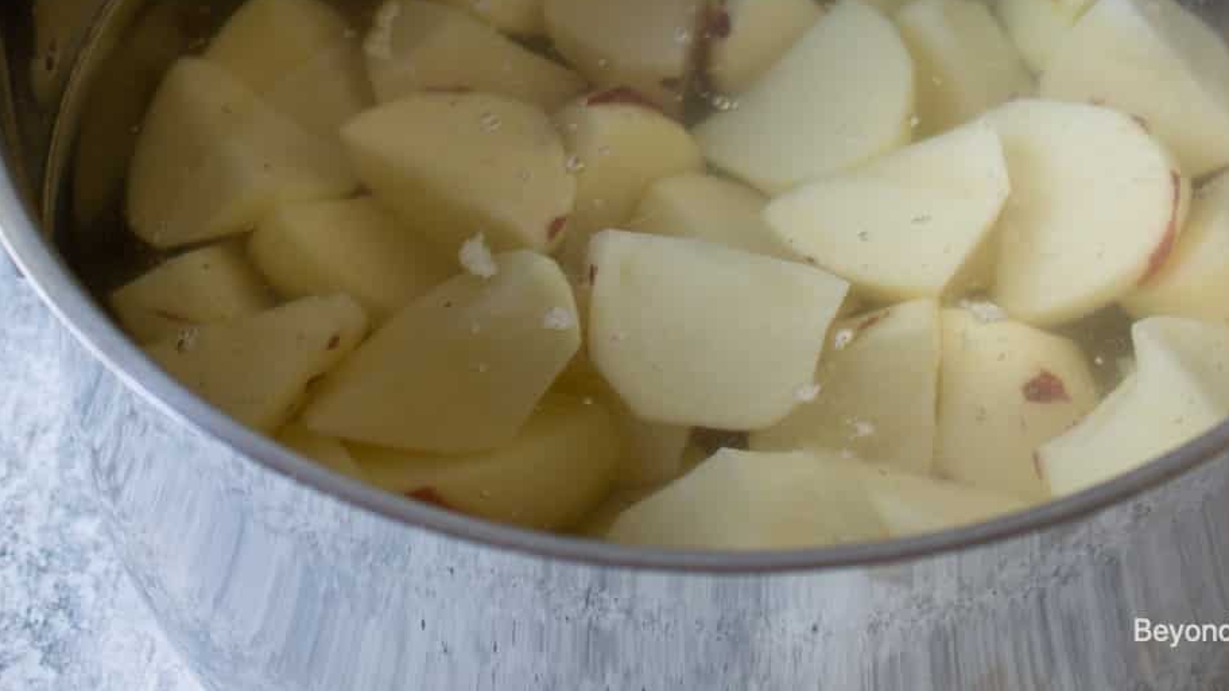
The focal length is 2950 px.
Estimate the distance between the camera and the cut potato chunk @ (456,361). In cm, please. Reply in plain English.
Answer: 43.5 cm from the camera.
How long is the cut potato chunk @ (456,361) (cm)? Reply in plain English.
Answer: Approximately 4.2 cm.
